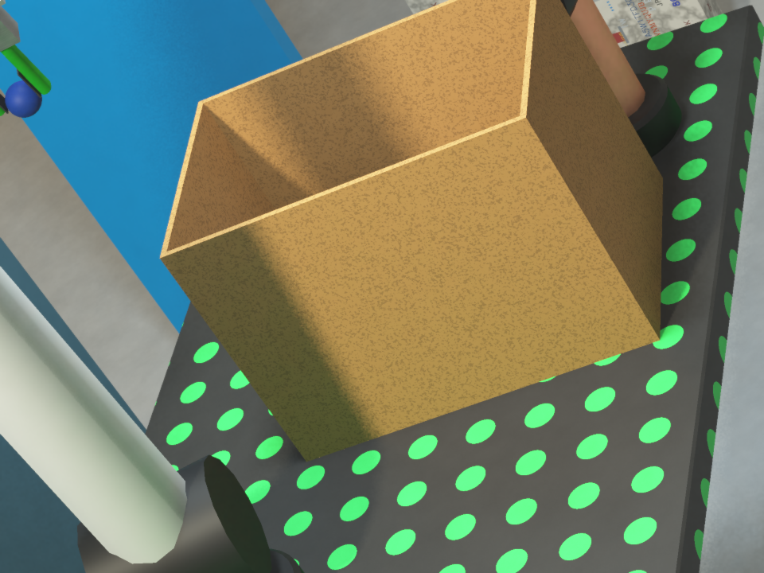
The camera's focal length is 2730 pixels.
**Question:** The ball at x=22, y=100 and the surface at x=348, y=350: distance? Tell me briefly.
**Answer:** It's about 0.32 meters.

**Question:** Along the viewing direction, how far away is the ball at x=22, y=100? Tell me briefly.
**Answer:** I'd say 2.09 meters.

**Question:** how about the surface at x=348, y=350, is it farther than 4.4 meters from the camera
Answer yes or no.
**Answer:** No.

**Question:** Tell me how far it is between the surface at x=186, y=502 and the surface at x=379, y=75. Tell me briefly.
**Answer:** Just about 0.41 meters.

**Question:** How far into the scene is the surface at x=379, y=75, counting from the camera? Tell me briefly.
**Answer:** About 2.12 meters.

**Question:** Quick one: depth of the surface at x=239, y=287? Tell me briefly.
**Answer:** Approximately 2.01 meters.

